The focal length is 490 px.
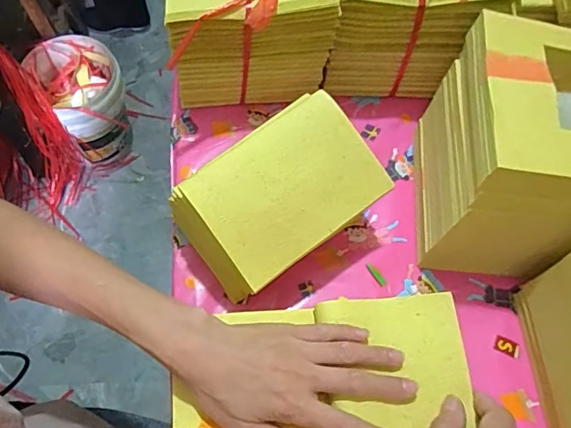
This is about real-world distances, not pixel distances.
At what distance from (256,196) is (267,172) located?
0.075 feet

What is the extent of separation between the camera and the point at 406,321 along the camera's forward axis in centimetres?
40.8

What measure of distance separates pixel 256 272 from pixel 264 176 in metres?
0.083

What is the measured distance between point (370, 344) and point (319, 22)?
0.980ft

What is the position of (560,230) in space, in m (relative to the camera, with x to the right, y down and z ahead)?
(0.230, 0.015, 0.443)

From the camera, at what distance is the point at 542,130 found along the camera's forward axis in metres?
0.397

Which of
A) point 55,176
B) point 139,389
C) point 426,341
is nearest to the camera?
point 426,341

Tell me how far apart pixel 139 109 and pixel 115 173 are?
23.3cm

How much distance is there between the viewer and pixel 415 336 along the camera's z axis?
0.403 m

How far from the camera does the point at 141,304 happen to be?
350mm

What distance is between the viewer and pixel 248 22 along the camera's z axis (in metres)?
0.434

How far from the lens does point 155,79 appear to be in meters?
1.483

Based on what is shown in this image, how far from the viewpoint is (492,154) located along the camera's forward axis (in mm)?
385

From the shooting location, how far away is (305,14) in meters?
0.465

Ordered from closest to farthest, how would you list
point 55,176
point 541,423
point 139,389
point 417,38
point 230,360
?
point 230,360 < point 541,423 < point 417,38 < point 139,389 < point 55,176

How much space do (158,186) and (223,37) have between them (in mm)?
916

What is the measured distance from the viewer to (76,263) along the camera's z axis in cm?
35.0

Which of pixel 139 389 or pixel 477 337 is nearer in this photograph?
pixel 477 337

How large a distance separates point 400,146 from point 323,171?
0.538 feet

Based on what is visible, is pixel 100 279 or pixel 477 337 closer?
pixel 100 279

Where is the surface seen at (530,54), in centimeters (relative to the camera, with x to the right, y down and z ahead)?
(20.1, -13.2, 43.5)

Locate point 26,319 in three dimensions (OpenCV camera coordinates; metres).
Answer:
(-0.651, 0.265, 1.148)

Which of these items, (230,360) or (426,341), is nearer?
(230,360)
